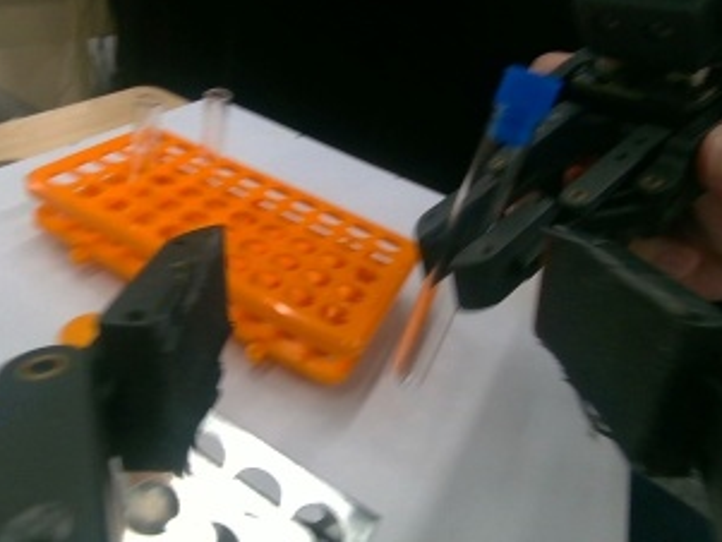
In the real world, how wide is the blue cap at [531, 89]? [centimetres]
1.5 centimeters
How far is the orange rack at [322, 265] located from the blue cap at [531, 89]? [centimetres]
19.4 centimeters
